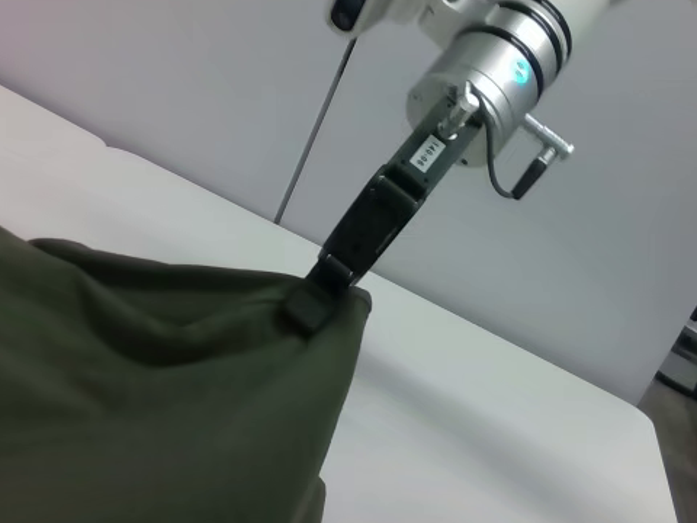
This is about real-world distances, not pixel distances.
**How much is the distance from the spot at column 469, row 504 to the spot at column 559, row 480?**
Approximately 11.5 centimetres

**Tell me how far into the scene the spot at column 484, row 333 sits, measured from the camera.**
Approximately 84.1 centimetres

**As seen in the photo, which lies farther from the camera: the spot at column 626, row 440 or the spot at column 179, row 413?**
The spot at column 626, row 440

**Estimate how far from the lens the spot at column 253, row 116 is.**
Approximately 86.1 centimetres

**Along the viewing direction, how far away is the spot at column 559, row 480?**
Approximately 61.4 centimetres

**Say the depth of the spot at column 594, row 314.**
Approximately 83.5 centimetres

